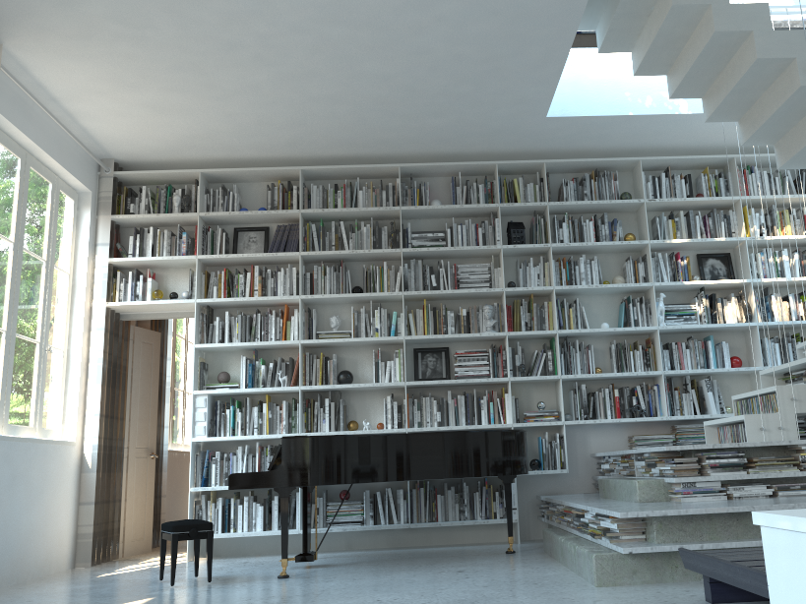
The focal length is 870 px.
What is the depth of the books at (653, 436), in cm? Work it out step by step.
Opposite edges: (627, 437), (674, 436)
Real size ≈ 38.4 cm
Size in the image = √((674 − 627)² + (437 − 436)²) = 47 px
Depth = focal length × real size ÷ size in the image = 870 × 38.4 ÷ 47 = 710.8 cm
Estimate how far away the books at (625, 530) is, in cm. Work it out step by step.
Opposite edges: (610, 529), (645, 531)
Real size ≈ 18.2 cm
Size in the image = √((645 − 610)² + (531 − 529)²) = 35 px
Depth = focal length × real size ÷ size in the image = 870 × 18.2 ÷ 35 = 452.4 cm
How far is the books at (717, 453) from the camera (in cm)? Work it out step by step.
Opposite edges: (696, 452), (745, 453)
Real size ≈ 28.8 cm
Size in the image = √((745 − 696)² + (453 − 452)²) = 49 px
Depth = focal length × real size ÷ size in the image = 870 × 28.8 ÷ 49 = 511.3 cm
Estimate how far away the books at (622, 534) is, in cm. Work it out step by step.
Opposite edges: (604, 536), (645, 534)
Real size ≈ 21.4 cm
Size in the image = √((645 − 604)² + (536 − 534)²) = 41 px
Depth = focal length × real size ÷ size in the image = 870 × 21.4 ÷ 41 = 454.1 cm
